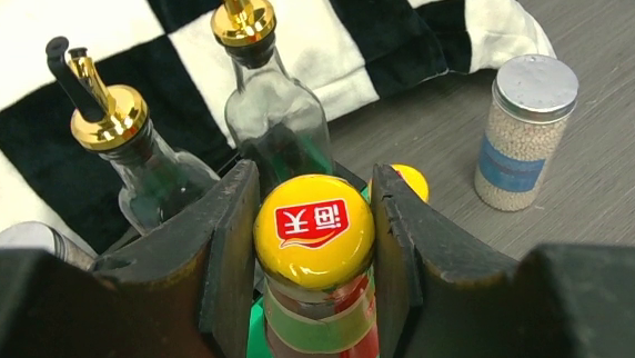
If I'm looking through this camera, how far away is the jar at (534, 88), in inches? The depth is 13.5 inches.
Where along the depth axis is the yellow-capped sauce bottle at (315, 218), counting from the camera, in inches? 4.9 inches.
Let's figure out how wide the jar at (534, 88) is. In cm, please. Close to 5.4 centimeters.
